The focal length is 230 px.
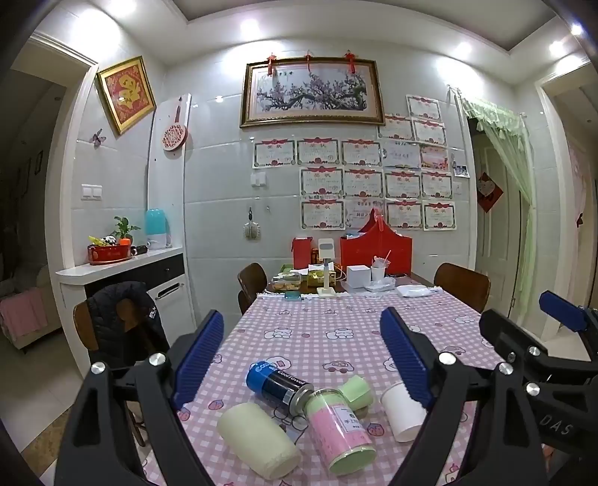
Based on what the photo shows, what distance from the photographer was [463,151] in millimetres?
1288

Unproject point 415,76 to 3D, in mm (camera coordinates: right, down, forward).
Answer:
(875, -1330, 1224)

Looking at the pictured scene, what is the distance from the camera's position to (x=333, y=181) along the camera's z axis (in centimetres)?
139.0

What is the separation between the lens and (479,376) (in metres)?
0.060

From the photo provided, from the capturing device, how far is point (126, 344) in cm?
76.7

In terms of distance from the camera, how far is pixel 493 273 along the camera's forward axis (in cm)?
178.1

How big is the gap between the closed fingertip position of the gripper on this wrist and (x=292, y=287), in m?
0.928

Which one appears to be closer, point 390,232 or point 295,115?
point 390,232

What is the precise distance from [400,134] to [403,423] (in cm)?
158.4

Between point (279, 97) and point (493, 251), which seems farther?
point (493, 251)

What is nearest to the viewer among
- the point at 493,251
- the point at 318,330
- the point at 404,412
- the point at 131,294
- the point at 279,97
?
the point at 404,412

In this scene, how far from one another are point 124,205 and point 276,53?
5.102 feet

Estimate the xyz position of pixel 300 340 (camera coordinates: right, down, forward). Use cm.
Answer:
(-0.3, 24.2, 58.7)

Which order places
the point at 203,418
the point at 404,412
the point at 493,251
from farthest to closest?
the point at 493,251 → the point at 203,418 → the point at 404,412

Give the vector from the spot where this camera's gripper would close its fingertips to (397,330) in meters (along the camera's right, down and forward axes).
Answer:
(0.045, 0.002, -0.035)

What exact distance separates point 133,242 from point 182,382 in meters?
1.578

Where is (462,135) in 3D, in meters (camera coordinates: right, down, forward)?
(1.218, -0.869, 1.270)

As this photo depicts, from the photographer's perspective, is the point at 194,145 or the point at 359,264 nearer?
the point at 359,264

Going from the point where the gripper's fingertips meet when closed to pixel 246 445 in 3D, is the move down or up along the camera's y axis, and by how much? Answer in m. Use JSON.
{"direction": "down", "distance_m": 0.203}

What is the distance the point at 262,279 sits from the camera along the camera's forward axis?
1225 mm

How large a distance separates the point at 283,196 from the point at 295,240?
0.317 metres

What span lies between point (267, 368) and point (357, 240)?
0.973m

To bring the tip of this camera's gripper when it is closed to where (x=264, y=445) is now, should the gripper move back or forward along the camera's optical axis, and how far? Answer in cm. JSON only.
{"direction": "forward", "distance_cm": 6.8}

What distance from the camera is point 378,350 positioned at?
20.33 inches

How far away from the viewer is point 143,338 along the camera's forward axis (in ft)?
2.746

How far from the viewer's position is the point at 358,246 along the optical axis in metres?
1.239

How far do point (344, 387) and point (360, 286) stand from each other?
2.415ft
